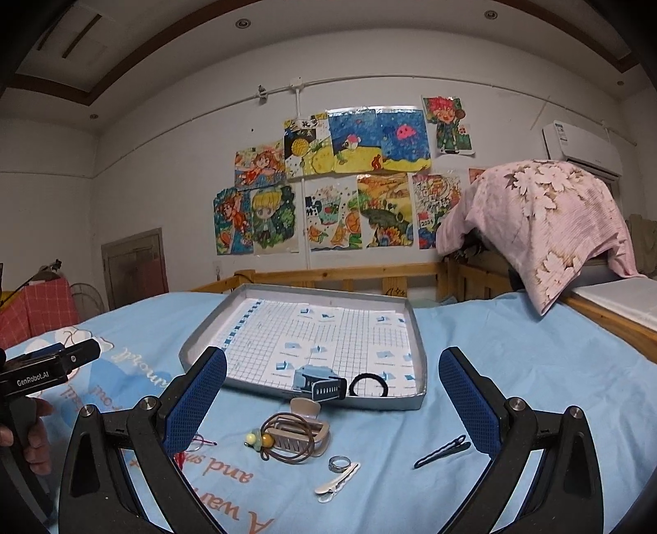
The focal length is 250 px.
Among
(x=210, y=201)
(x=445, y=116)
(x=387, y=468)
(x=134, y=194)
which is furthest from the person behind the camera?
(x=134, y=194)

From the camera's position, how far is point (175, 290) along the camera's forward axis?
4.836 feet

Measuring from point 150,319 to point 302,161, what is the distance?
107.4cm

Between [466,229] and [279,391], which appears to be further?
[466,229]

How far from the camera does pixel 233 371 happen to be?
1.121 ft

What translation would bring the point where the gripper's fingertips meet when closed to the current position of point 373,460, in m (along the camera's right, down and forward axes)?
(0.040, 0.141, 0.068)

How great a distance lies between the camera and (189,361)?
0.33m

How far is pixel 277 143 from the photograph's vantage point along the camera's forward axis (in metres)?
1.22

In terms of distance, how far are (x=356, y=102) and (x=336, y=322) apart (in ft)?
4.01

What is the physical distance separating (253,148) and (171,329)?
118.8 cm

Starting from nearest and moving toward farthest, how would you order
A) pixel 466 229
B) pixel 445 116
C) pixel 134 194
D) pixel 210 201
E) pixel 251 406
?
pixel 251 406
pixel 466 229
pixel 445 116
pixel 210 201
pixel 134 194

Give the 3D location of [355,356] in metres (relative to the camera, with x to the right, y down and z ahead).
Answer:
(0.038, 0.122, 0.378)

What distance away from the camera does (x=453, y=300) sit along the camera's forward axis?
1.09 meters

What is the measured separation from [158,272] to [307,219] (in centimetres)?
114.2

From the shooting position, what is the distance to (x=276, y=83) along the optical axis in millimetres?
1160

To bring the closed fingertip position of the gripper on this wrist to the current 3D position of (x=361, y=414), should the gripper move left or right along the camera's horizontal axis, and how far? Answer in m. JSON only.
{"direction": "right", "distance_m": 0.036}

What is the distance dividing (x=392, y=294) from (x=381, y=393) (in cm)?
92.4

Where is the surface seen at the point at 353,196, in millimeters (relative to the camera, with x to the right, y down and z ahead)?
(114, -397, 1206)

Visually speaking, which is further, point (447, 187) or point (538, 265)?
point (447, 187)

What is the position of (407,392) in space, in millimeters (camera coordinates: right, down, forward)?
(104, 155, 307)

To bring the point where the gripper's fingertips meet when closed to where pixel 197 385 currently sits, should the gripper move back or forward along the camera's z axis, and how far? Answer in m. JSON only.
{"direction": "back", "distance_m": 0.052}

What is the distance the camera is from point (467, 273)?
96.3 centimetres

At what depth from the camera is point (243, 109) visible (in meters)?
1.22

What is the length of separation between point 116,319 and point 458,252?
1147mm

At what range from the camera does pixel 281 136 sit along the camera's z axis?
1.21 metres

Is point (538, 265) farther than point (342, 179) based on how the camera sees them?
No

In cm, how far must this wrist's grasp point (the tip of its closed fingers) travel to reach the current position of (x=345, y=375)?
23.6
